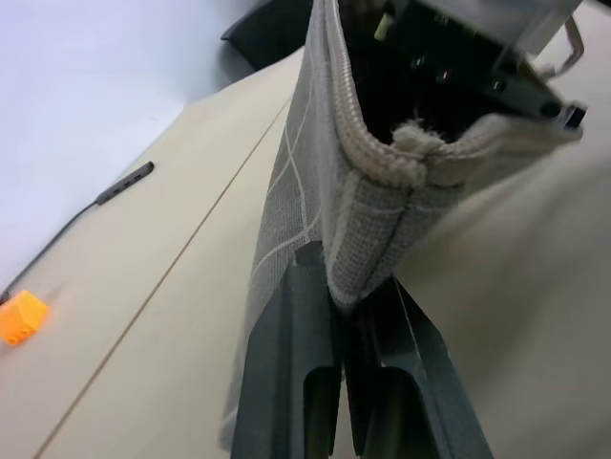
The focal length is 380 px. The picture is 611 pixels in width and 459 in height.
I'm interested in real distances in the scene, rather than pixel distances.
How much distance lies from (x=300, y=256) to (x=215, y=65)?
2.874ft

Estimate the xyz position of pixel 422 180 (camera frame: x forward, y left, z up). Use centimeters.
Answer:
(5.4, -1.7, 0.7)

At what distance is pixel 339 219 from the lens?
6.0 cm

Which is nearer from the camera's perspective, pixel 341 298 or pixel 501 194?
pixel 341 298

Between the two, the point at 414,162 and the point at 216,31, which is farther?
the point at 216,31

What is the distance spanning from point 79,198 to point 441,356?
2.311 ft

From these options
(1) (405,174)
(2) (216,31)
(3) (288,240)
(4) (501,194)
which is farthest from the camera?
(2) (216,31)

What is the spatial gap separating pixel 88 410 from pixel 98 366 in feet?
0.117

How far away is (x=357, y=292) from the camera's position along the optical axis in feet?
0.215

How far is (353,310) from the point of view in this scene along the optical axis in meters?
0.068

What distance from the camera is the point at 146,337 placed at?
27.4cm

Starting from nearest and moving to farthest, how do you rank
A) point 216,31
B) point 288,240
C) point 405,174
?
point 405,174 → point 288,240 → point 216,31

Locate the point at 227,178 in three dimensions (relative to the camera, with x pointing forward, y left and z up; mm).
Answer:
(406, 82, 57)

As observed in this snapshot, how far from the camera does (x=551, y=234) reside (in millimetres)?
162

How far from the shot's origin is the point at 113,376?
26.1cm

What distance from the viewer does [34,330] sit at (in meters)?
0.377

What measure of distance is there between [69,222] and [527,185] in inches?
26.16

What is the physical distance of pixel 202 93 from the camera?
2.709 ft

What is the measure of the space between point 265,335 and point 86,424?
245mm

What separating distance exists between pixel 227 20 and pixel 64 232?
1.943 feet

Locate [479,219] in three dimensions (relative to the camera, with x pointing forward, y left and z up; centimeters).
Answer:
(18.5, -8.7, 0.6)

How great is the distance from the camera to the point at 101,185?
661 millimetres
